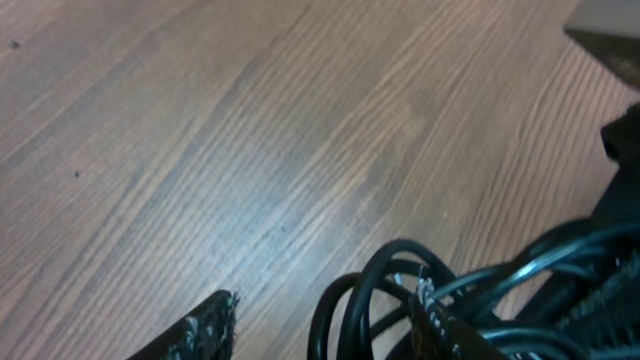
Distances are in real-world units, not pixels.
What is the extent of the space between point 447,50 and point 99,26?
0.391 m

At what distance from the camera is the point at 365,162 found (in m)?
0.371

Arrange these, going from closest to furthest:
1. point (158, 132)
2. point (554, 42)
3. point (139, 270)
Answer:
point (139, 270) < point (158, 132) < point (554, 42)

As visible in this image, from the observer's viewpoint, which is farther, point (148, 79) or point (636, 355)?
point (148, 79)

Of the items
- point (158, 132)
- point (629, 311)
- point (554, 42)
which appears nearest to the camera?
point (629, 311)

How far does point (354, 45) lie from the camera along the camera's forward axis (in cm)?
41.8

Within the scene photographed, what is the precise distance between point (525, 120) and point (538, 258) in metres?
0.358

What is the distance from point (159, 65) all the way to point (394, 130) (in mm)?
256

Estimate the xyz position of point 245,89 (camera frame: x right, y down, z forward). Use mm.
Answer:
(-78, -95, 381)

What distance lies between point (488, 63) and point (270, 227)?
1.076 feet

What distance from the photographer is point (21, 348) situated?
0.282 meters

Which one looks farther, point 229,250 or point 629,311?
point 229,250

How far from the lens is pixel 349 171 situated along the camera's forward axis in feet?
1.199

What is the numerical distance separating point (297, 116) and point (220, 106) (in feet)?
0.261

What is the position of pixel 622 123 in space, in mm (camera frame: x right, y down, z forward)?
(121, -22, 139)

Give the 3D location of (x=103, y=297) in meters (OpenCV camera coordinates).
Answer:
(-0.180, 0.097, 0.301)

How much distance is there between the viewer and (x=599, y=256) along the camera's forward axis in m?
0.116

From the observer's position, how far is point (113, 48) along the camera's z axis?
1.240 ft

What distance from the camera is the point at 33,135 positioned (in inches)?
13.31

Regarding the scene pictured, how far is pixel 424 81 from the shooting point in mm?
414

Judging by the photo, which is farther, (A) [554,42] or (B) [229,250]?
(A) [554,42]

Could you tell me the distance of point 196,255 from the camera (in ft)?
1.052

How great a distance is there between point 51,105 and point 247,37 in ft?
0.671
